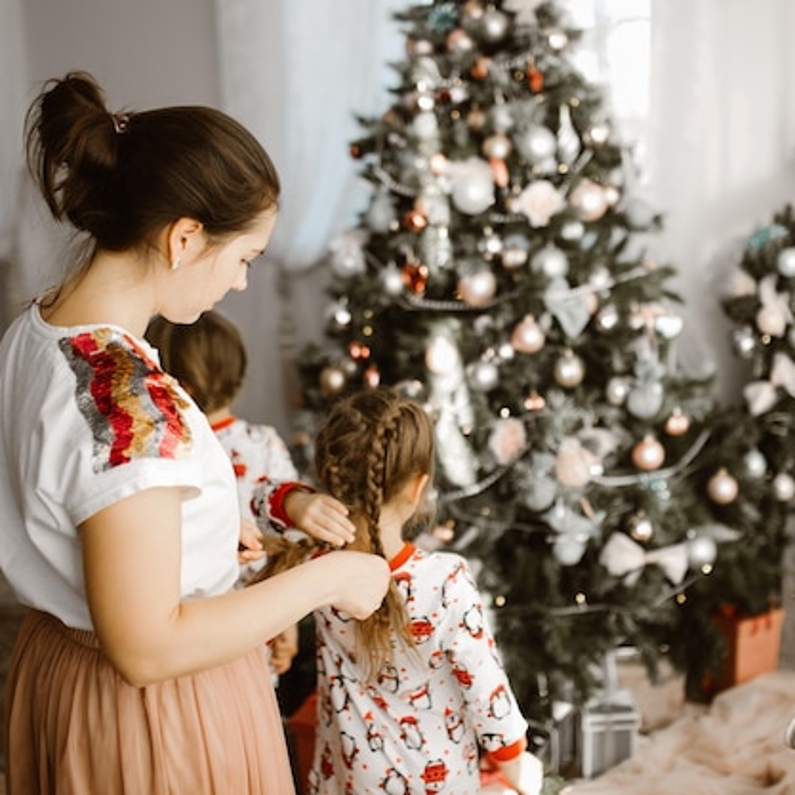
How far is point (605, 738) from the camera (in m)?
3.002
